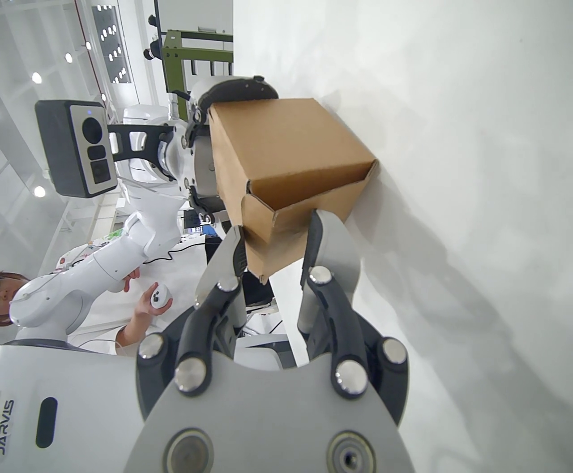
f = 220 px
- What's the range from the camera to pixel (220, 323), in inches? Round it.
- 3 inches
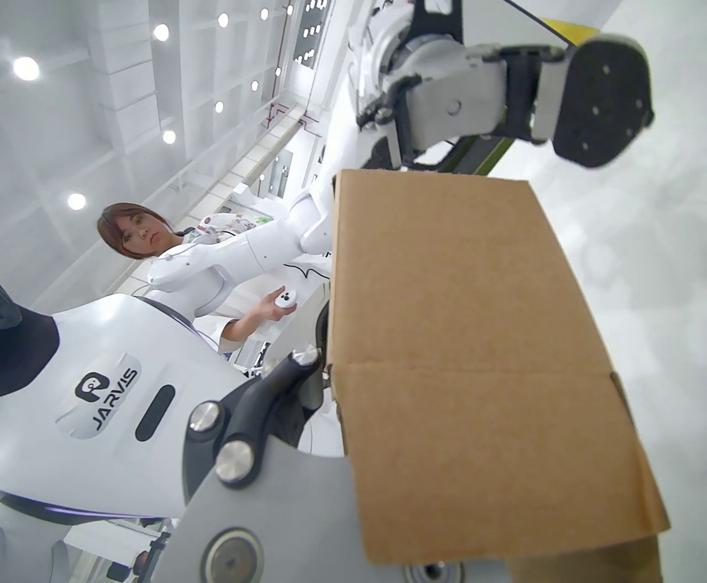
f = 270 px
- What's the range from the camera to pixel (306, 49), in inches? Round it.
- 223 inches
